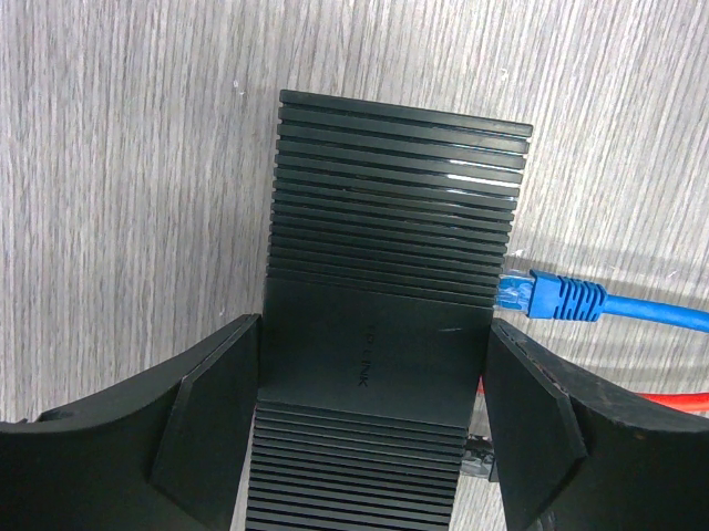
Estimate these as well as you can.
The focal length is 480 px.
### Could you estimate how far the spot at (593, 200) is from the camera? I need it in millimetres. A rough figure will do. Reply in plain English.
It's roughly 155 mm from the lens.

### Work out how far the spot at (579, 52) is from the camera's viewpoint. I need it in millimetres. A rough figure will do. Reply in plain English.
Depth: 143 mm.

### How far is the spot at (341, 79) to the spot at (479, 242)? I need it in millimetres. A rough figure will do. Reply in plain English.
Roughly 66 mm in a straight line.

